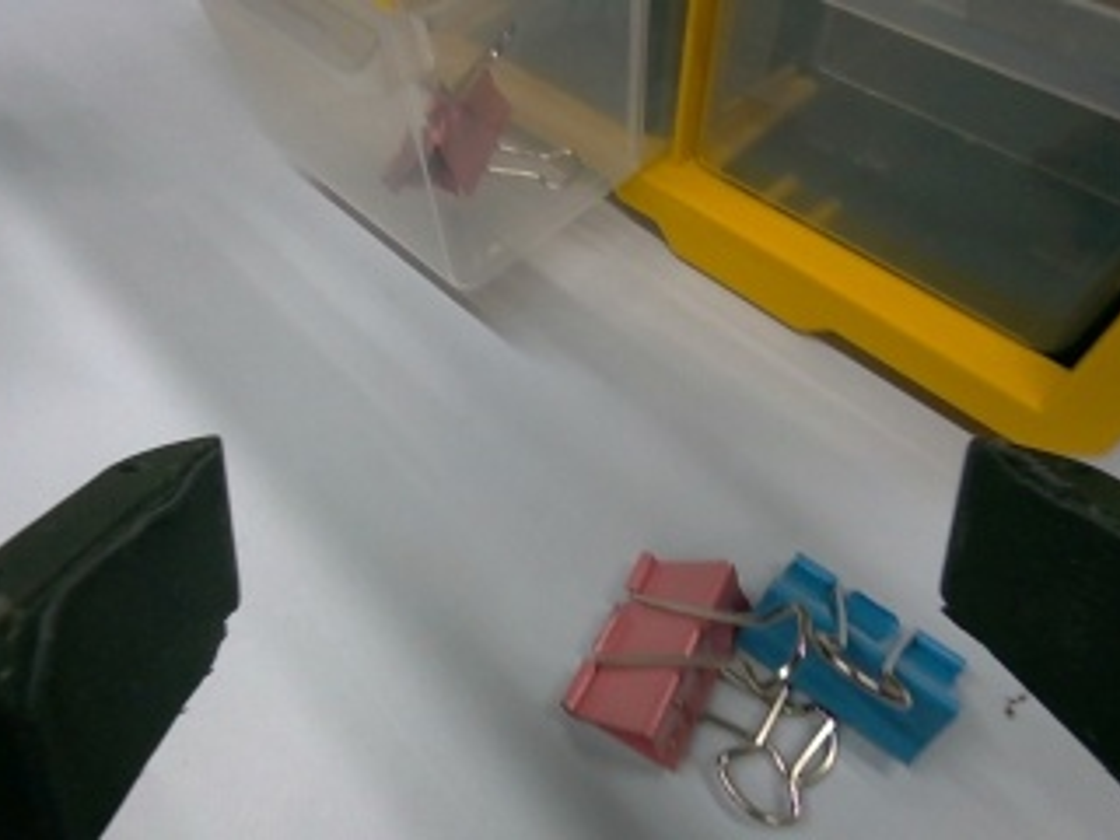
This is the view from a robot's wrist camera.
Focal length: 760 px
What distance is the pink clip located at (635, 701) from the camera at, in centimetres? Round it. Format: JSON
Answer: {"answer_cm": 15}
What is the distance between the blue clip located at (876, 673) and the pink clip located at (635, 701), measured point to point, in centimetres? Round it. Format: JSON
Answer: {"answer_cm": 5}
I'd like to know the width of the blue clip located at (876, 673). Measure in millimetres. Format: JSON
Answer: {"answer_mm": 24}
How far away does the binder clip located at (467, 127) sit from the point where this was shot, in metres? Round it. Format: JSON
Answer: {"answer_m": 0.17}
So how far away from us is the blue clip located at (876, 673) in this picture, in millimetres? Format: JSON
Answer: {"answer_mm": 153}
